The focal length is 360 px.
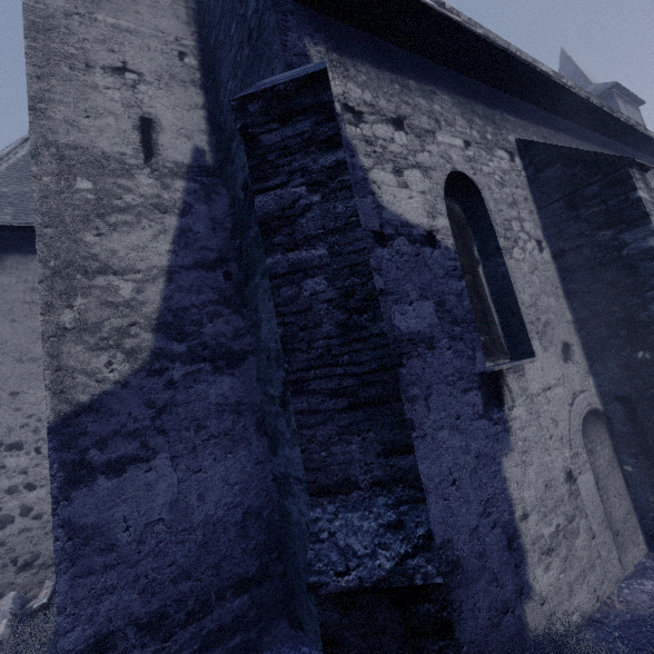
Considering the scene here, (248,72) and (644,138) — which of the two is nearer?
(248,72)

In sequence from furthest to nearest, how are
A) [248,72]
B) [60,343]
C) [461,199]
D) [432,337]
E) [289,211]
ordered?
1. [461,199]
2. [248,72]
3. [60,343]
4. [432,337]
5. [289,211]

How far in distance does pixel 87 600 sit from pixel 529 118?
927cm

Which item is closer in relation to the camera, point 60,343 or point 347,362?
point 347,362

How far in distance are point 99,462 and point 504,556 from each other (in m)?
4.38

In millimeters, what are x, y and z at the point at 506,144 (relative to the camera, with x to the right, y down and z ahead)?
(2845, -2908, 5614)

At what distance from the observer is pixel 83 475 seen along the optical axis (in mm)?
3912

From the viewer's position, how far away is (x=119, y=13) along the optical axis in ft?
17.8

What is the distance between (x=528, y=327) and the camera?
4722mm

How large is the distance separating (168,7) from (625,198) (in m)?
7.75

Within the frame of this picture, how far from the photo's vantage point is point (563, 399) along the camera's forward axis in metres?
4.73

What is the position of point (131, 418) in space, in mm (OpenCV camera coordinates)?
(-2342, 1095, 4260)

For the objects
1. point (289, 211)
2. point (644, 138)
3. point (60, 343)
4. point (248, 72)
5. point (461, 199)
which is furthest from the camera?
point (644, 138)

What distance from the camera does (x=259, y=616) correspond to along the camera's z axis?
4453mm

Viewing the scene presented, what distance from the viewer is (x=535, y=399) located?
4423mm

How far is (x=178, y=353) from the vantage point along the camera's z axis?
185 inches

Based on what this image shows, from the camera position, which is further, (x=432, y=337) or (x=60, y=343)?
(x=60, y=343)

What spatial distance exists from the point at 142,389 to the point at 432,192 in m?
4.31

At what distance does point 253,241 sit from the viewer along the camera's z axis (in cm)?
482

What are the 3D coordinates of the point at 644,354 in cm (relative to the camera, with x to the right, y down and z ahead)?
(418, 36, 476)

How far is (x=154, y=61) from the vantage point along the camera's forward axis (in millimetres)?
5539

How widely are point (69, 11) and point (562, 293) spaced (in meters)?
8.39

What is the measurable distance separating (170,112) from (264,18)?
7.73 ft
